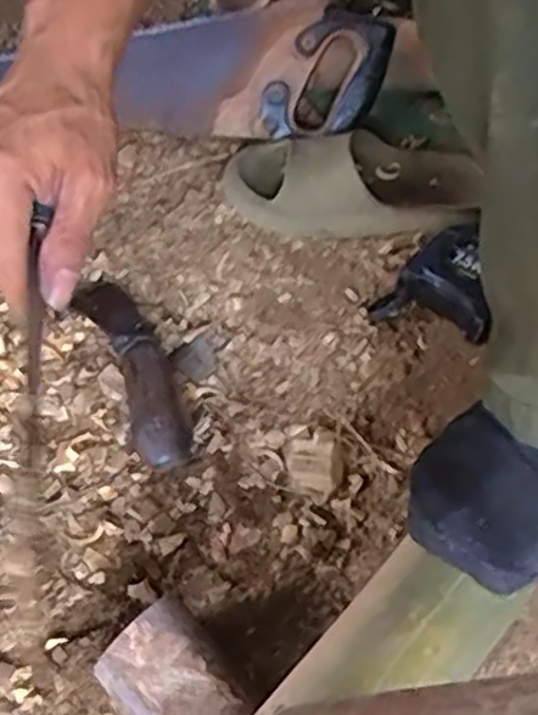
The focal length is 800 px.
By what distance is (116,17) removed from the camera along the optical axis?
392mm

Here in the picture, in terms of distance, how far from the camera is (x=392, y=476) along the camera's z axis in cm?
61.6

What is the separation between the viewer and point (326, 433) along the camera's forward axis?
0.62 meters

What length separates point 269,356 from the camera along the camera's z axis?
0.68 meters

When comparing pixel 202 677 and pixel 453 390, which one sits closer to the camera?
pixel 202 677

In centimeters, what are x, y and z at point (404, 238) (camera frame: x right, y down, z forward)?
(11.4, -9.9, 74.5)

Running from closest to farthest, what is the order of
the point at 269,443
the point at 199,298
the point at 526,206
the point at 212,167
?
the point at 526,206 → the point at 269,443 → the point at 199,298 → the point at 212,167

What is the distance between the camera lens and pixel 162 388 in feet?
1.92

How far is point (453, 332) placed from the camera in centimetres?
69.7

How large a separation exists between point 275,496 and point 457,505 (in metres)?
0.16

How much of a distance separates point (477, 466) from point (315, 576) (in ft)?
0.48

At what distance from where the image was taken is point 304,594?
553 mm

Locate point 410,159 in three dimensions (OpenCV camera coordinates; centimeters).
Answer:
(12.5, -17.6, 79.0)

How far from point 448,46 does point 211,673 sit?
34.7cm

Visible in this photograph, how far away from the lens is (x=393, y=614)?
0.43 m

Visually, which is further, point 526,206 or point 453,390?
point 453,390

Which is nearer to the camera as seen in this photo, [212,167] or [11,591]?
[11,591]

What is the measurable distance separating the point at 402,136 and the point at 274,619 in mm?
508

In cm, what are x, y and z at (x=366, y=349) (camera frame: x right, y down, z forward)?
(7.8, -0.3, 68.3)

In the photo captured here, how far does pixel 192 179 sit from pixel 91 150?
409 mm

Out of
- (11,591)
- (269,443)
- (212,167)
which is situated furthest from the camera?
(212,167)

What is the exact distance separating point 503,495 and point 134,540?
0.25 meters

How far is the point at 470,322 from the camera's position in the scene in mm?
684
